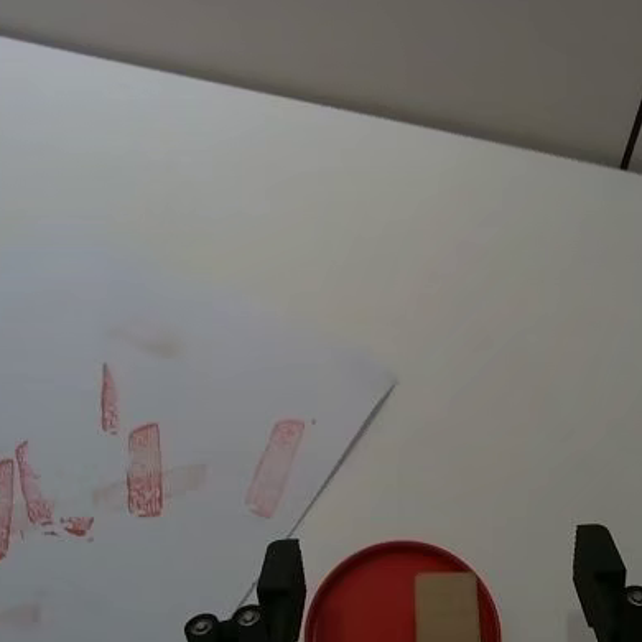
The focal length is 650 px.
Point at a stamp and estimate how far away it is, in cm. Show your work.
Location: (275, 466)
Opposite edges: (256, 515), (291, 420)
Size in pixels = sqrt((291 - 256)^2 + (515 - 420)^2) = 101 px
True size ≈ 4.2 cm
Depth = focal length * true size / size in pixels = 650 * 4.2 / 101 = 27.0 cm
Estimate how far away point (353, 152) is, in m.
0.382
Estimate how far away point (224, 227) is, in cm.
34.0
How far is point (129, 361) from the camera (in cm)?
28.7
